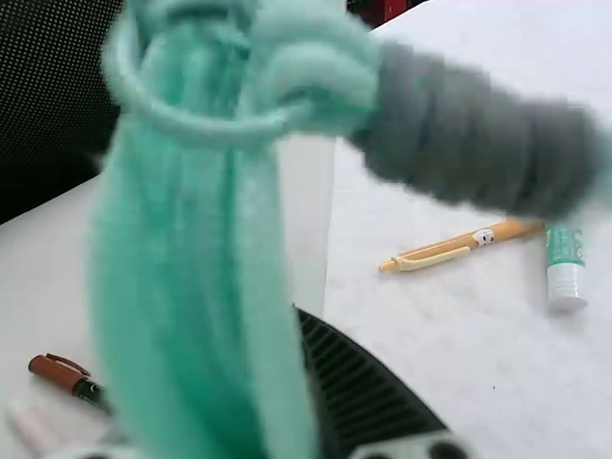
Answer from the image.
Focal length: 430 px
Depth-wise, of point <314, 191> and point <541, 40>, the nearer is point <314, 191>.
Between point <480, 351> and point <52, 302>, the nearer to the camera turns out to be point <480, 351>.
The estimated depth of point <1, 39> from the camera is 38.2 centimetres.
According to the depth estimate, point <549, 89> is 37.5 centimetres from the camera.
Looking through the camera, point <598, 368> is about 23.8 centimetres away.
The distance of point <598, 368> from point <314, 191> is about 22.4 centimetres.
